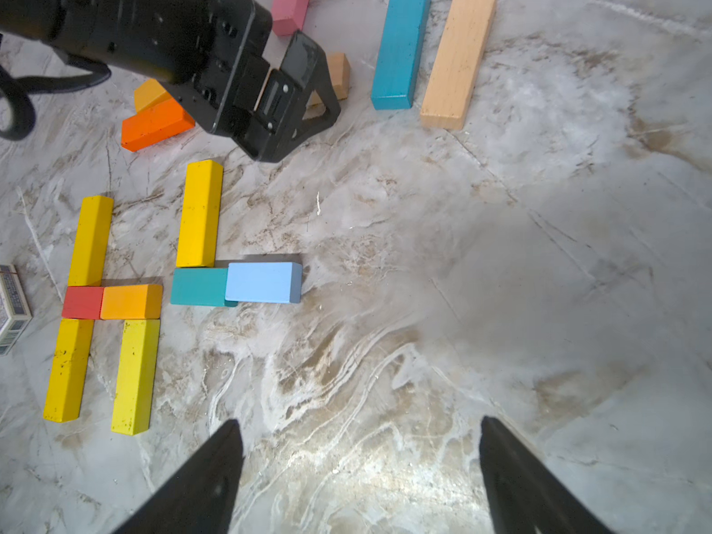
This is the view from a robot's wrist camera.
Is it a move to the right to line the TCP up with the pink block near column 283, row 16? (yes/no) No
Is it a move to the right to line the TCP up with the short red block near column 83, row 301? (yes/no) No
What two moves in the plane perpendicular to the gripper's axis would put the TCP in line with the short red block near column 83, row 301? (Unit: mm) Left: 278 mm / down: 77 mm
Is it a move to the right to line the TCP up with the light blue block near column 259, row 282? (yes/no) No
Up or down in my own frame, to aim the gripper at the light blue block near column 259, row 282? Down
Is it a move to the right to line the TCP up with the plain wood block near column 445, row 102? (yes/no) Yes
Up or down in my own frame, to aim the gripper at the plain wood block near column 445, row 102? Up
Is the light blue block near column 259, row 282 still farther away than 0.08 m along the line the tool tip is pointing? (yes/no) Yes
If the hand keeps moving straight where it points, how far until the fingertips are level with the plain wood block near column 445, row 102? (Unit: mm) 167 mm
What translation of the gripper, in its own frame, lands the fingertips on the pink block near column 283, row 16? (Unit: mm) Left: 73 mm / up: 151 mm / forward: 269 mm
